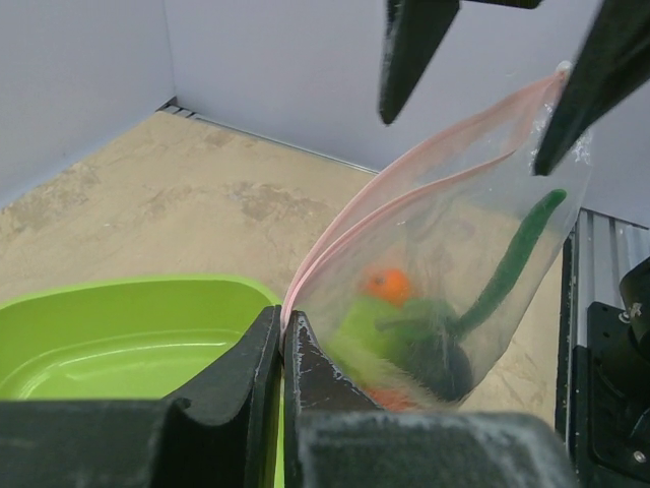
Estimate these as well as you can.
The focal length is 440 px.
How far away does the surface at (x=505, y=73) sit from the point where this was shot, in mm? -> Approx. 599 mm
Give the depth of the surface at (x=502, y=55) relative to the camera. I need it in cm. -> Approx. 58.8 cm
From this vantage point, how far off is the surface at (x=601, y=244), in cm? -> Approx. 61.9 cm
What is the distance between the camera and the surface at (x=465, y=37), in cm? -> Approx. 59.1 cm
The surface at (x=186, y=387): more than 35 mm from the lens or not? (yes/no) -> Yes
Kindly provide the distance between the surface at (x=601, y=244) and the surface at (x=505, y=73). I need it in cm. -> Approx. 27.0 cm
